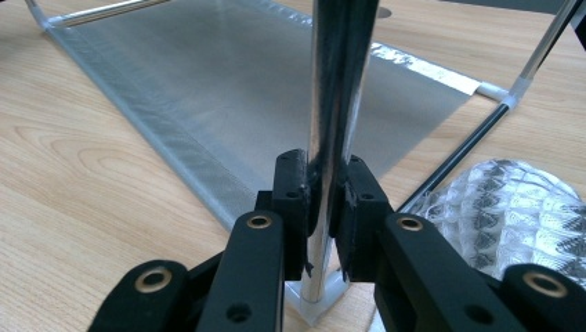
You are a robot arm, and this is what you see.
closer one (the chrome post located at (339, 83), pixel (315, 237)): The chrome post located at (339, 83)
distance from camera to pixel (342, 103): 62 mm
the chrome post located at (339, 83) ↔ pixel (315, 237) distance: 48 mm
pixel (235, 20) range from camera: 411 mm
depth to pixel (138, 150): 234 mm
